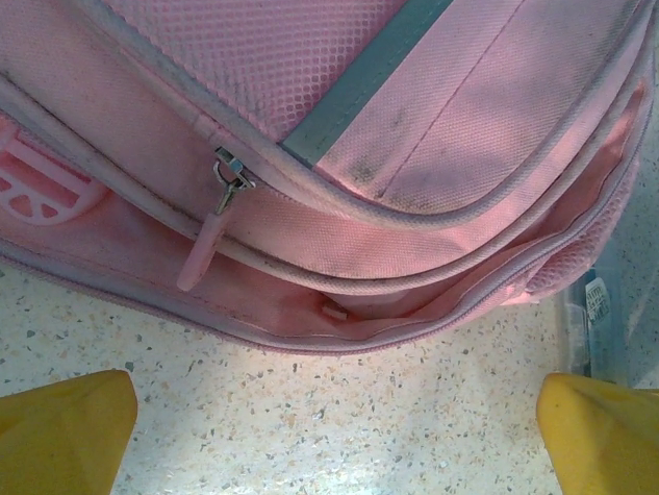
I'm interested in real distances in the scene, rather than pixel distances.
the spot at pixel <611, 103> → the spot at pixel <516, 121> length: 63 mm
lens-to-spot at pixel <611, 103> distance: 152 mm
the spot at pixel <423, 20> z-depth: 105 mm
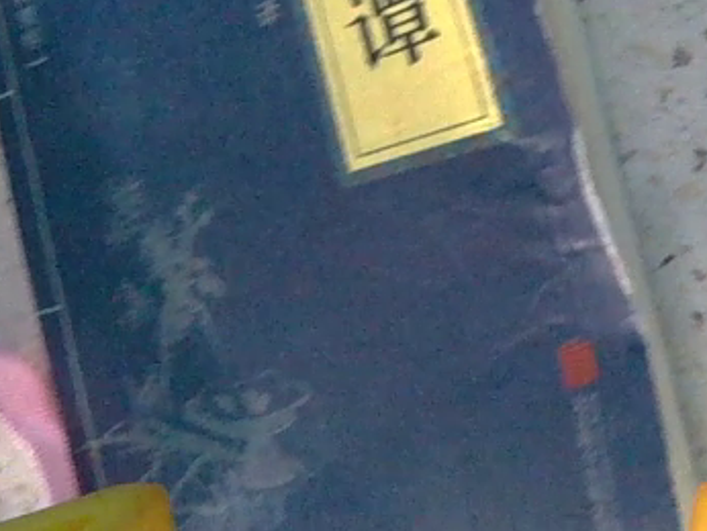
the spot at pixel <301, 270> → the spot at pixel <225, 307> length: 19 mm
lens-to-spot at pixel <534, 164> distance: 126 mm
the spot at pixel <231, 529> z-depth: 165 mm
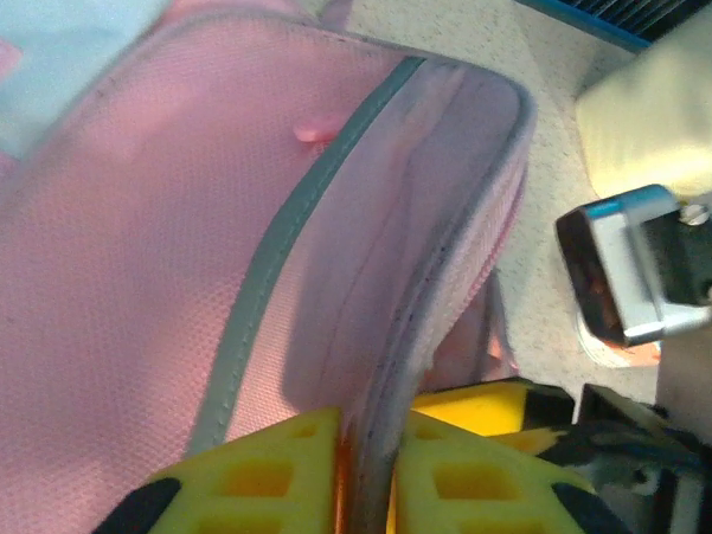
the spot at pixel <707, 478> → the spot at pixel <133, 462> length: 139 mm
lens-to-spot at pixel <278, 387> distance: 121 mm
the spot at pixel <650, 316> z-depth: 123 mm
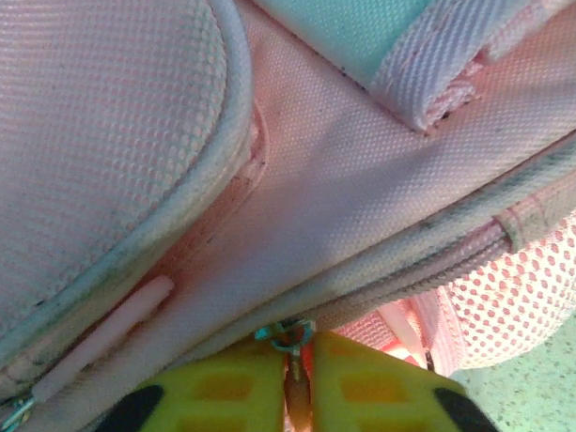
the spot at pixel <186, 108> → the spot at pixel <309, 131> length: 28 mm
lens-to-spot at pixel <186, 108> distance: 71 mm
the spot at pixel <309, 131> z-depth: 83 mm
